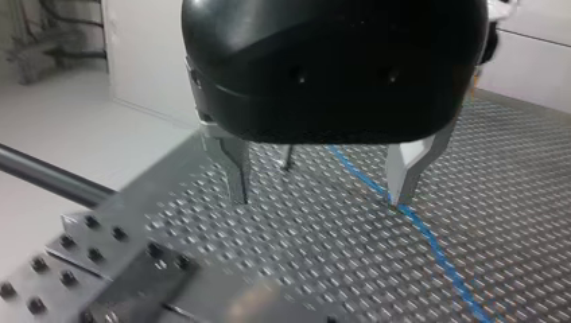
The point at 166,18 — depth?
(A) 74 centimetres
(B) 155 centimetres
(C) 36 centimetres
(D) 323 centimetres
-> B
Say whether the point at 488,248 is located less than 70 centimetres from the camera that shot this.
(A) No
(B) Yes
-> B
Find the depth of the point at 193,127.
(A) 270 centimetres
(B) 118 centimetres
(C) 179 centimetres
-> C
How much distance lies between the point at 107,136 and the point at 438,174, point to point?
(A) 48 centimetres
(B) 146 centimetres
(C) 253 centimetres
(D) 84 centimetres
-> B
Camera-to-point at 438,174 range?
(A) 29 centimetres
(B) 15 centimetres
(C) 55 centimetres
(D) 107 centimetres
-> C
